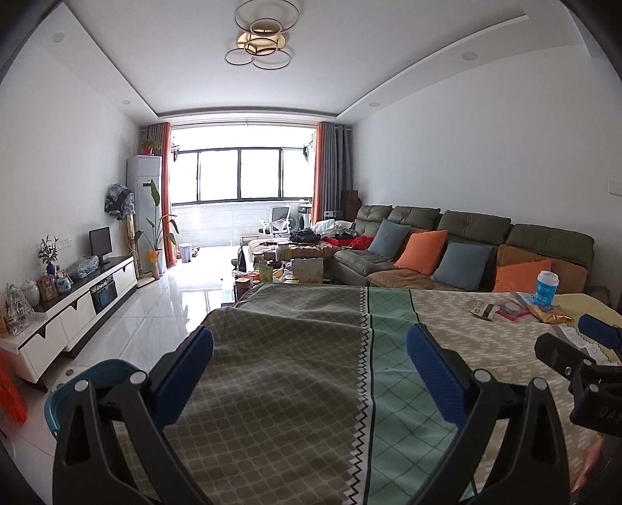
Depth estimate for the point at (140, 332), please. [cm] approximately 146 cm
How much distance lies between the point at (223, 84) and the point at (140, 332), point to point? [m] approximately 2.70 m
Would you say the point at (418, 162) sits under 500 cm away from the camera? yes
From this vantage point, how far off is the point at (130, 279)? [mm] approximately 2106 mm
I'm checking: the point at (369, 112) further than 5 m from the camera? no
